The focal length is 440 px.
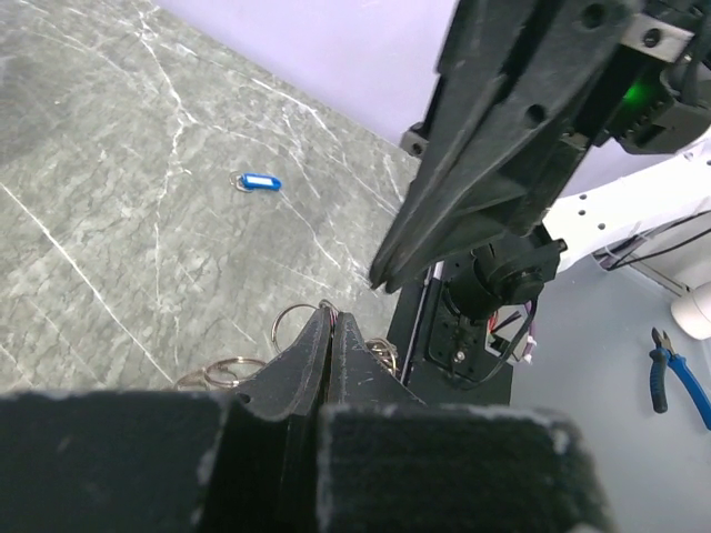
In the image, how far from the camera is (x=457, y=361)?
1.566 ft

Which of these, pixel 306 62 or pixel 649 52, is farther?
pixel 306 62

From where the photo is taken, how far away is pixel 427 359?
18.56 inches

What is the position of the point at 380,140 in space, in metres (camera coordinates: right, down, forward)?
(0.041, -0.200, 0.674)

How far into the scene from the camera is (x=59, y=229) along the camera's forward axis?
38.9 cm

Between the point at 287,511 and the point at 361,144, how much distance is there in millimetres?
623

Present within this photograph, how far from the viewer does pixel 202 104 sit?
55.5 cm

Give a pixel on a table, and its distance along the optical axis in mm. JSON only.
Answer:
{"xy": [111, 167], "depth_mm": 447}

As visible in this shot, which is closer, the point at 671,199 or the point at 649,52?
the point at 649,52

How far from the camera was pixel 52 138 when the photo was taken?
43.8 cm

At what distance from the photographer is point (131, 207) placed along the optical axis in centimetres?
43.2

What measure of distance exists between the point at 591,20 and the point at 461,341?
1.302 feet

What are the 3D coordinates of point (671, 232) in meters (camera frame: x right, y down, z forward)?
(0.506, -0.058, 0.685)

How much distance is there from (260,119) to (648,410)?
0.652 m

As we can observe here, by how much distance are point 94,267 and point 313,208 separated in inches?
9.69

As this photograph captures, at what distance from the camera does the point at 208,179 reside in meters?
0.491

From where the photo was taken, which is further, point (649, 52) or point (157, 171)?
point (157, 171)

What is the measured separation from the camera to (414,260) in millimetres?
161

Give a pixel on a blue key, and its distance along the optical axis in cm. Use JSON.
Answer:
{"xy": [258, 182], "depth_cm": 50.9}
